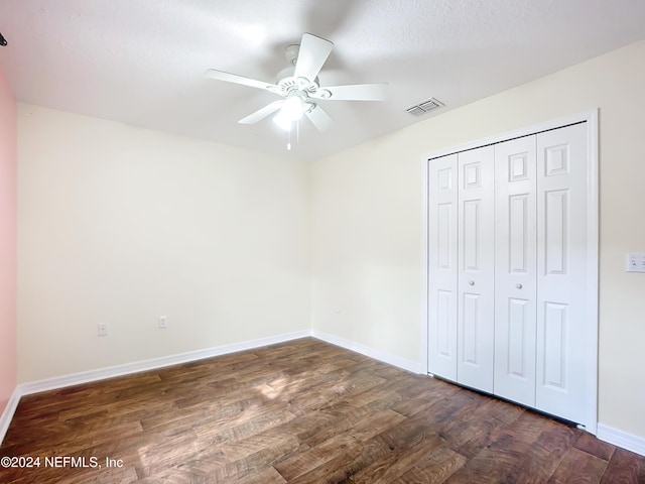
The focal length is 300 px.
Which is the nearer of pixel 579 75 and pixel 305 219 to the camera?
pixel 579 75

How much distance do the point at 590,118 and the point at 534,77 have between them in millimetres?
493

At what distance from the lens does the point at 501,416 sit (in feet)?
7.36

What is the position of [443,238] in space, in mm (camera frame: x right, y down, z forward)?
(1154, -34, 2865)

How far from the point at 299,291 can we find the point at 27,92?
3.38 metres

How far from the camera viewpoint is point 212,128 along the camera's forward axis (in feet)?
10.4

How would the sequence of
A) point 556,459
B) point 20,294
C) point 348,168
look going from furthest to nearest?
point 348,168, point 20,294, point 556,459

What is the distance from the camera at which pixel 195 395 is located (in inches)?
101

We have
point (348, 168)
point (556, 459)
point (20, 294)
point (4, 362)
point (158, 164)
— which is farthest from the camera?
point (348, 168)

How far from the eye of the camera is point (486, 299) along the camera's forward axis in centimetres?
258

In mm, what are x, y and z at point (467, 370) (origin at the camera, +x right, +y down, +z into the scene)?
(1287, 1143, 2684)

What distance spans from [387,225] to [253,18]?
230 centimetres

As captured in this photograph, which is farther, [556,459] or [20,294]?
[20,294]

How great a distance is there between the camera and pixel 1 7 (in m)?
1.57

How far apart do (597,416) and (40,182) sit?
4672mm

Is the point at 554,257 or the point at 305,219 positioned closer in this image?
the point at 554,257

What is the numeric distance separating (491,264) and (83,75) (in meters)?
3.47

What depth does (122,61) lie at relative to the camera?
2033mm

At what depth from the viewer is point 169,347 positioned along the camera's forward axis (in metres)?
3.28

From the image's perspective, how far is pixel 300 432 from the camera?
80.5 inches

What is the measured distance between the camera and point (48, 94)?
2439 millimetres

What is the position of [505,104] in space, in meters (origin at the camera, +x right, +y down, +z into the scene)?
(1.48, -1.12, 2.45)

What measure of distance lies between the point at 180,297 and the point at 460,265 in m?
2.93
